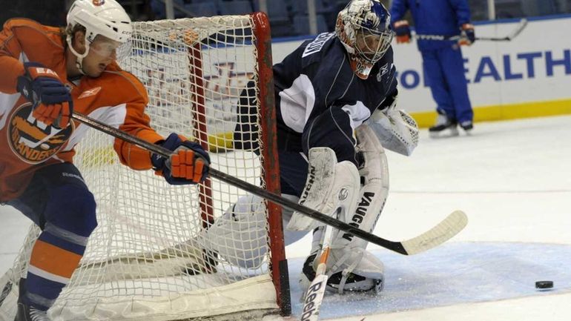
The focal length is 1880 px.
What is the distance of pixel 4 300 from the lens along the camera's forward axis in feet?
16.6

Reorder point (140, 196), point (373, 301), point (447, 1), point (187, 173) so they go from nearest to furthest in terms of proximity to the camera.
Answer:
point (187, 173) < point (373, 301) < point (140, 196) < point (447, 1)

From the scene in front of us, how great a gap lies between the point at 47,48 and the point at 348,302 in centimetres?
125

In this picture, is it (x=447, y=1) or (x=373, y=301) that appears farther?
(x=447, y=1)

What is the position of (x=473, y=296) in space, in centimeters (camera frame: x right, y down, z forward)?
(51, 37, 510)

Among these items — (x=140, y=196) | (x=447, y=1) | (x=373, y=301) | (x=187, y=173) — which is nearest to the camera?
(x=187, y=173)

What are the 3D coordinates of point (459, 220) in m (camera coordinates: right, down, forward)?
(0.49, 0.17, 5.31)

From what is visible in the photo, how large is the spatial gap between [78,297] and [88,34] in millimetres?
1070

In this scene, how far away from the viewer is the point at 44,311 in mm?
4469

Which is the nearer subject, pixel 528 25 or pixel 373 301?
pixel 373 301

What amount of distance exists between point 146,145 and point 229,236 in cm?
130

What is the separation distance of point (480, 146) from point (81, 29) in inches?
299

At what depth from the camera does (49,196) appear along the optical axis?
14.7 ft

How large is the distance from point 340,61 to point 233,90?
4.62m

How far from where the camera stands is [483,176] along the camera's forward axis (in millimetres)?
9469

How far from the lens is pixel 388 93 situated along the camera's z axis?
225 inches

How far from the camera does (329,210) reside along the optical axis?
4977 mm

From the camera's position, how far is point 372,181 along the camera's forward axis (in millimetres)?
5484

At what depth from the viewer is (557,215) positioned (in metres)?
7.18

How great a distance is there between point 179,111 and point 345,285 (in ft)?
2.92

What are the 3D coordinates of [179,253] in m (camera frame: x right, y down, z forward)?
(-0.34, 0.30, 5.96)

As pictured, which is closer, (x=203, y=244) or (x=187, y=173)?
(x=187, y=173)

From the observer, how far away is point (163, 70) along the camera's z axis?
5891 mm
